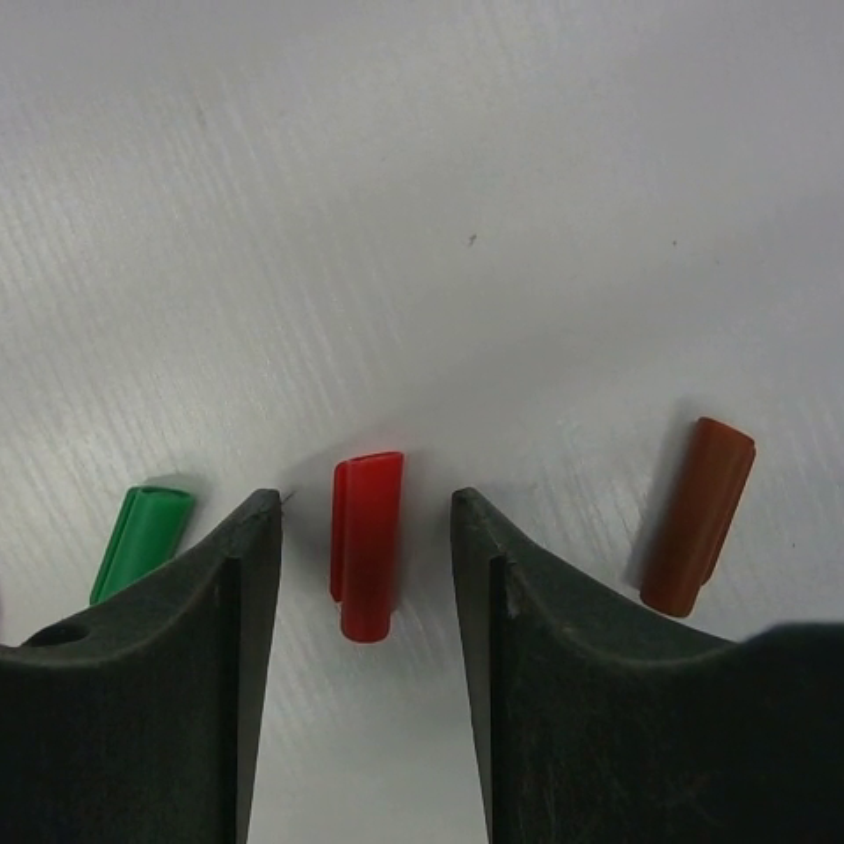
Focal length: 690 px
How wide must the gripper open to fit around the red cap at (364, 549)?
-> 0.015 metres.
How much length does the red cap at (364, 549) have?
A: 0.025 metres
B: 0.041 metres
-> B
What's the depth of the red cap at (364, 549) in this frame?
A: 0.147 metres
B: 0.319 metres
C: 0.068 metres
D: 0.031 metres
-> A
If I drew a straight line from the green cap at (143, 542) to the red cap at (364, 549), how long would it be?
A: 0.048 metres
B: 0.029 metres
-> A
